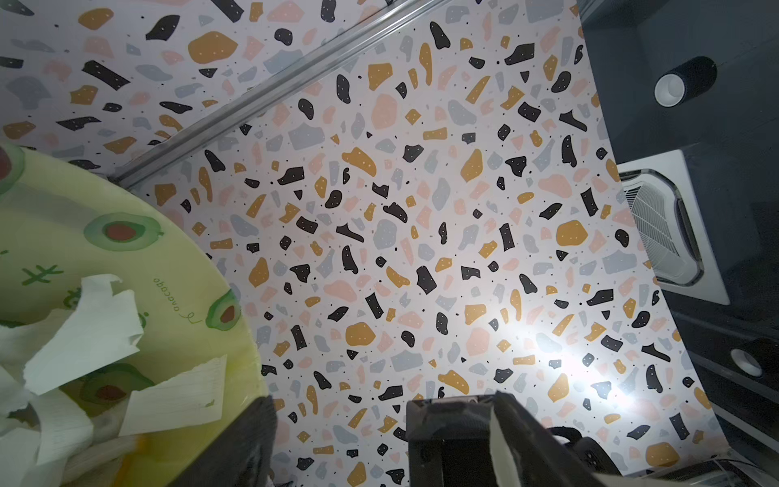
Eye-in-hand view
open gripper how much for the lined white receipt scrap seen at (179, 403)?
(A) 85mm (B) 18mm (C) 39mm (D) 185mm
Answer: (C) 39mm
What depth would a depth sensor at the camera report for the lined white receipt scrap seen at (179, 403)?
(A) 801mm (B) 229mm (C) 1497mm (D) 429mm
Answer: (B) 229mm
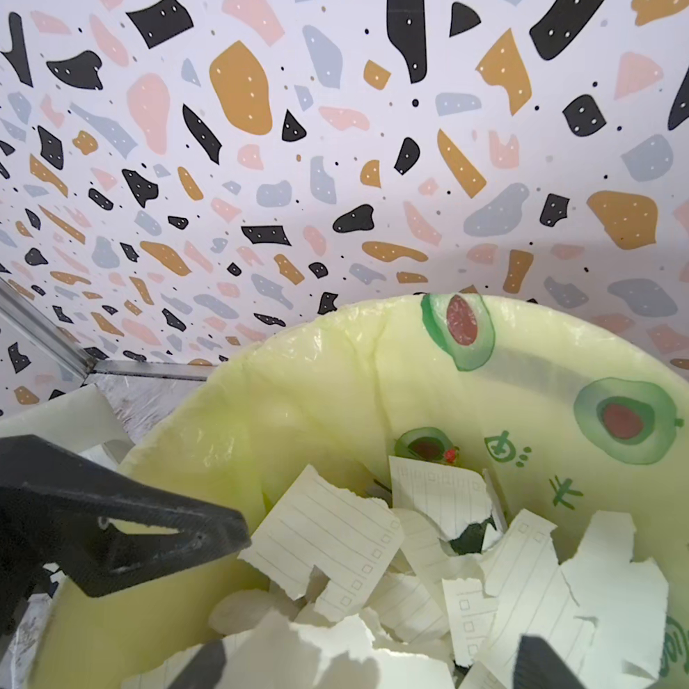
What depth would a depth sensor at the camera report for the lined white receipt scrap seen at (335, 531)?
(A) 122mm (B) 256mm
Answer: (B) 256mm
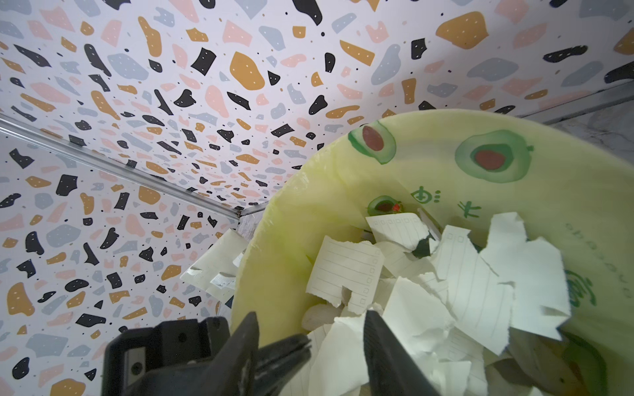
What depth would a depth sensor at the camera report for the lined white receipt scrap seen at (348, 264)?
(A) 423mm (B) 236mm
Answer: (B) 236mm
